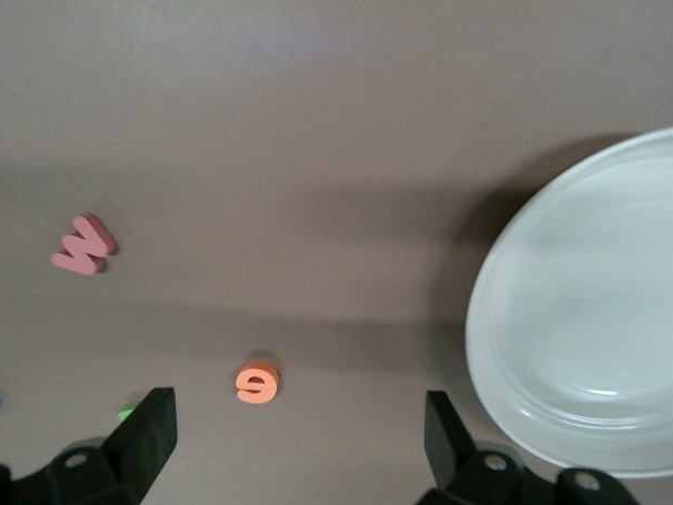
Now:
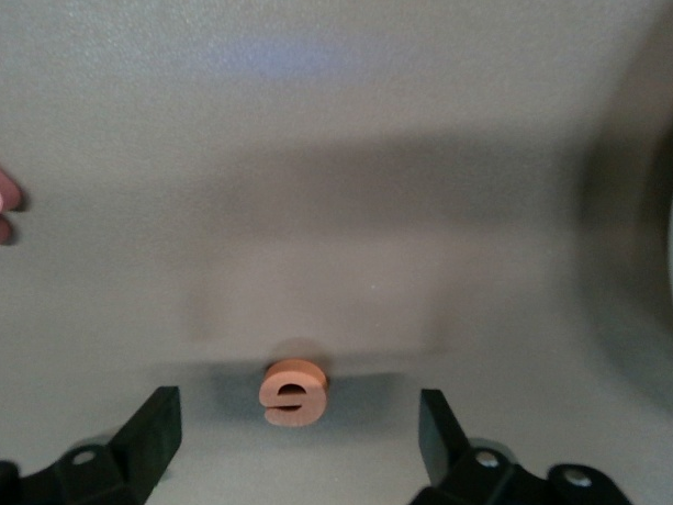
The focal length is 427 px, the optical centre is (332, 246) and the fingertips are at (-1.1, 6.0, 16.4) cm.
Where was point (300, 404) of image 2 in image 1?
[260, 389]
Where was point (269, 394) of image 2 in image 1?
[242, 381]
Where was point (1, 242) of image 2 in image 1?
[97, 270]
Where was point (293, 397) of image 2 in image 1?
[256, 385]
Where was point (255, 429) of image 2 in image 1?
[229, 403]
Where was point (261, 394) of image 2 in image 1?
[237, 381]
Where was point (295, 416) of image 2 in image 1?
[256, 396]
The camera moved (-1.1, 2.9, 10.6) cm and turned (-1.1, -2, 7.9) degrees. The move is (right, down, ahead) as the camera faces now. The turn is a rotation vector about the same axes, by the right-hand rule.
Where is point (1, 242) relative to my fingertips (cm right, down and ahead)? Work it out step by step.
Same point in image 1: (97, 270)
Lens distortion: small
Corrected for the turn = (97, 270) rotated by (1.1, 2, -7.9) degrees = (121, 292)
Shift in x = 121 - 1 = 120 px
Pixels from centre = 121 - 332 = -211 px
Depth = (focal length * move right - pixels from centre * move ahead) / shift = (427 * (-1.1) - (-211) * 10.6) / 120 = (-469.7 - (-2236.6)) / 120 = 1766.9 / 120 = 14.7 cm
Right of the camera = (x - centre x) * depth / focal length = (1 - 332) * 14.7 / 427 = -11.4 cm
Down from the camera = (y - centre y) * depth / focal length = (242 - 246) * 14.7 / 427 = -0.1 cm
Offset = (right, down, depth) - fingertips = (-11.4, -0.1, 14.7) - (-1.1, 6.0, 16.4) = (-10.3, -6.1, -1.7) cm
If I closed now, would that point be between the fingertips? no
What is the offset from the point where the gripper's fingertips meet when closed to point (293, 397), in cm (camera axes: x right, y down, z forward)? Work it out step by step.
Same point in image 1: (256, 385)
Lens distortion: small
Corrected for the turn = (256, 385) rotated by (1.1, 2, -7.9) degrees = (291, 383)
Shift in y = 383 - 397 = -14 px
Pixels from centre = 383 - 246 = 137 px
Depth = (focal length * move down - pixels from centre * move ahead) / shift = (427 * 2.9 - 137 * 10.6) / (-14) = (1238.3 - 1452.2) / (-14) = -213.9 / (-14) = 15.3 cm
Right of the camera = (x - centre x) * depth / focal length = (293 - 332) * 15.3 / 427 = -1.4 cm
Down from the camera = (y - centre y) * depth / focal length = (397 - 246) * 15.3 / 427 = 5.4 cm
Offset = (right, down, depth) - fingertips = (-1.4, 5.4, 15.3) - (-1.1, 6.0, 16.4) = (-0.3, -0.6, -1.1) cm
If I closed now, would that point be between the fingertips? yes
